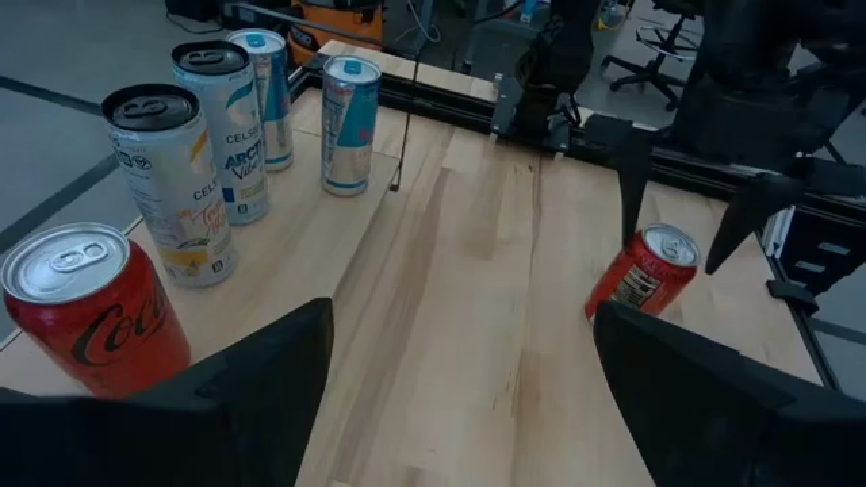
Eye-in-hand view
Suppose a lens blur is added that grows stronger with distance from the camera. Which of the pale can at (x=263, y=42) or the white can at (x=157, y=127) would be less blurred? the white can
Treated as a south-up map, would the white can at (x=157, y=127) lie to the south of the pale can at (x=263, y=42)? no
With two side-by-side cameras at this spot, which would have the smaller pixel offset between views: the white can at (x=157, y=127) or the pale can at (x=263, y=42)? the pale can
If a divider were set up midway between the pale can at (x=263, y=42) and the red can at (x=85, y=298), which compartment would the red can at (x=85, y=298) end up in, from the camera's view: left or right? left
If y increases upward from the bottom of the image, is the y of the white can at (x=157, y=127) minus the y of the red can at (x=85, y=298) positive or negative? positive
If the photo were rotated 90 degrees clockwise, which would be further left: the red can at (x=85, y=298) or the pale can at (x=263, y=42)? the red can
